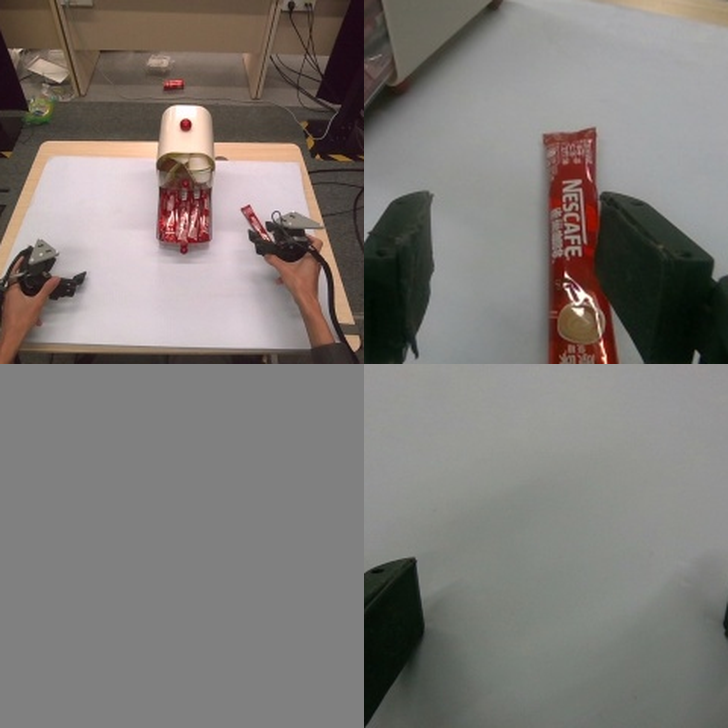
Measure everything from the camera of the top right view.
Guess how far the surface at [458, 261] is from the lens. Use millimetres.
155 mm
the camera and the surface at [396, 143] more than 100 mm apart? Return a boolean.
true
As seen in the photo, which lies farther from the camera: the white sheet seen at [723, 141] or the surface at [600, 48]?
the surface at [600, 48]
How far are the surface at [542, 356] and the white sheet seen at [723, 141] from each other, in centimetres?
15 cm
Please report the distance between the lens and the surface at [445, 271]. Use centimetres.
15 cm
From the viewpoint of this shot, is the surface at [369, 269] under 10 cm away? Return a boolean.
true
